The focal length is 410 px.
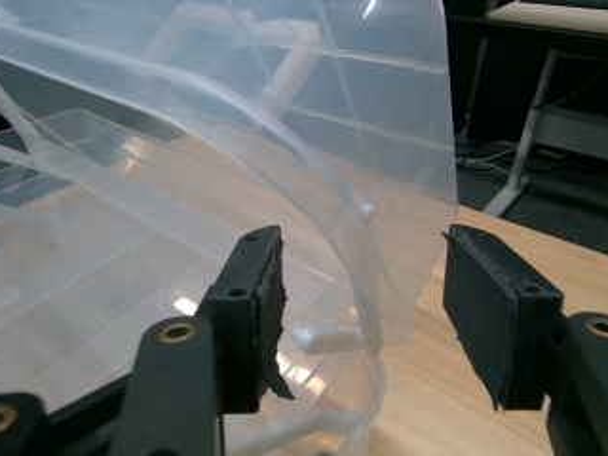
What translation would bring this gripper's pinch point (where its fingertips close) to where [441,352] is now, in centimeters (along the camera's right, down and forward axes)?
(10.3, 10.1, 23.7)

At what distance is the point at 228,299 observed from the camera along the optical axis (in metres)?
0.071

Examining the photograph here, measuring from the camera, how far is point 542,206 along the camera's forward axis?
5.316ft

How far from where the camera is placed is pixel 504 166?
1.874 m

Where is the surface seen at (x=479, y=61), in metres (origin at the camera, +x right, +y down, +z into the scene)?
(0.798, -0.755, 1.819)

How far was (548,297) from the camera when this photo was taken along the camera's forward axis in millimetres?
66

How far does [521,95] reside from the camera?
1.819 meters

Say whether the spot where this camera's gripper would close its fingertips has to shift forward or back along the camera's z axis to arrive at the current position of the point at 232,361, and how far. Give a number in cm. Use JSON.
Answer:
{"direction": "back", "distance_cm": 3.9}

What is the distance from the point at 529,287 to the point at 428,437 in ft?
0.875

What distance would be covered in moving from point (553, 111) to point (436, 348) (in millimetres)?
1494

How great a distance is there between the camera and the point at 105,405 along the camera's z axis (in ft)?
0.210

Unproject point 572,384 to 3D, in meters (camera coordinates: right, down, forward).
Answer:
(0.041, 0.024, 0.060)

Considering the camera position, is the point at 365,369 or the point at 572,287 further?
the point at 572,287

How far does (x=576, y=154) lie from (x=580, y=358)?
2189 millimetres

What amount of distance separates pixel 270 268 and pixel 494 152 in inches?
84.44

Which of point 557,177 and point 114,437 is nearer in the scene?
point 114,437

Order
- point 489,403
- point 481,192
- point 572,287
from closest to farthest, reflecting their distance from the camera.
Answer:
1. point 489,403
2. point 572,287
3. point 481,192

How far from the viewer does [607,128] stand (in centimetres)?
139.4

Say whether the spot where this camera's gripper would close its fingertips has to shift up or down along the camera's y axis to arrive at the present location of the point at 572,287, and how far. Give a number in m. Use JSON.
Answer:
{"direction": "down", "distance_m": 0.055}

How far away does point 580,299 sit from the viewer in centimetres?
39.0

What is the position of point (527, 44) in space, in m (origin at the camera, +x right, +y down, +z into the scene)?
(0.548, -0.451, 0.975)

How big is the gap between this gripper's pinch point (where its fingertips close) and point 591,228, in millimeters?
1747

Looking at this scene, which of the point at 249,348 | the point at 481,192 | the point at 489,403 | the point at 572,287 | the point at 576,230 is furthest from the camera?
the point at 481,192

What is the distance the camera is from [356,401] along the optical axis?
0.312m

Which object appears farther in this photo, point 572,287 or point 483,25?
point 483,25

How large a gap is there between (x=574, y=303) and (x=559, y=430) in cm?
39.6

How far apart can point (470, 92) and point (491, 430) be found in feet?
6.407
